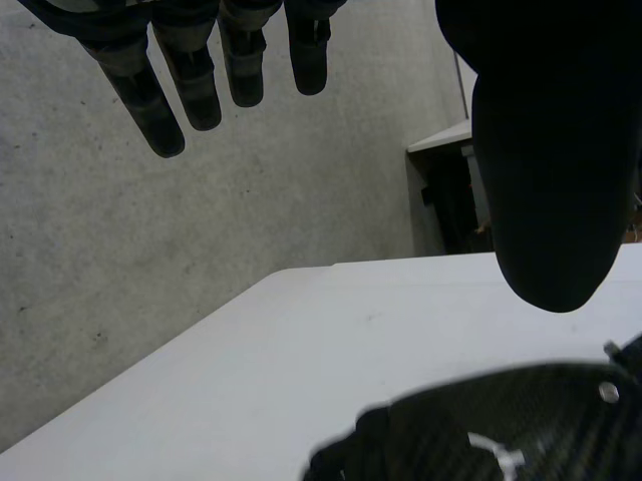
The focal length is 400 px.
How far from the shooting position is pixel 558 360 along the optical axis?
0.397 m

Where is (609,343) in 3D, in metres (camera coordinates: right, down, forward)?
(0.290, 0.100, 0.393)

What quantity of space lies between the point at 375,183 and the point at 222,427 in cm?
117.0

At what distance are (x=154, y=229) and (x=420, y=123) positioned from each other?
1.504 metres

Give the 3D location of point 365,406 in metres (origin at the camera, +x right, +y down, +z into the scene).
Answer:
(0.046, 0.172, 0.415)

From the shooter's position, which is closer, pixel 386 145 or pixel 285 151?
pixel 285 151

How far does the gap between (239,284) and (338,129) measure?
0.664m

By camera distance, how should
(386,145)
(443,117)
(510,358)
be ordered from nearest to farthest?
(510,358), (386,145), (443,117)

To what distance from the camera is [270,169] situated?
40.35 inches

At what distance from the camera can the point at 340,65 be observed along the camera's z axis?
1.349 meters

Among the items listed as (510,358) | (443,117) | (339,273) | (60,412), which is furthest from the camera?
(443,117)

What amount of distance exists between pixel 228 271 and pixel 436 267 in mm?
453

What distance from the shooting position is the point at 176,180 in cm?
79.7

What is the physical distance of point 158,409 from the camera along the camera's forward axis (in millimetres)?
520

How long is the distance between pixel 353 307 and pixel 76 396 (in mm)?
464

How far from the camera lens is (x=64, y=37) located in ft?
2.135

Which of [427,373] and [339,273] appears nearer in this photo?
[427,373]

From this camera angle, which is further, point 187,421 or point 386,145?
point 386,145

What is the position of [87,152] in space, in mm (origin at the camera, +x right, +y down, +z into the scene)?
(-399, -156, 666)

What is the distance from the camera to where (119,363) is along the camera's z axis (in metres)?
0.677

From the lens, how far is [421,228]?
5.918 ft

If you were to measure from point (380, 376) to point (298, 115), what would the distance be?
869mm

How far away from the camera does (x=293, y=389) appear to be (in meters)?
0.481
